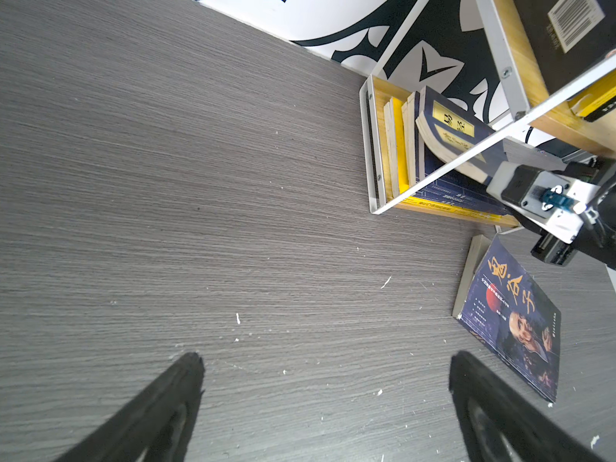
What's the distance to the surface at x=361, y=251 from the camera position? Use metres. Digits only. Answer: 0.331
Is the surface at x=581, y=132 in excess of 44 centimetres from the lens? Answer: No.
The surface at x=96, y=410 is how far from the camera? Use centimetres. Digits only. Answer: 20.9
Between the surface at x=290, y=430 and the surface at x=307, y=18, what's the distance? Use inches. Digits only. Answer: 19.9
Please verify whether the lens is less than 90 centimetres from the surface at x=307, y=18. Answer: Yes.
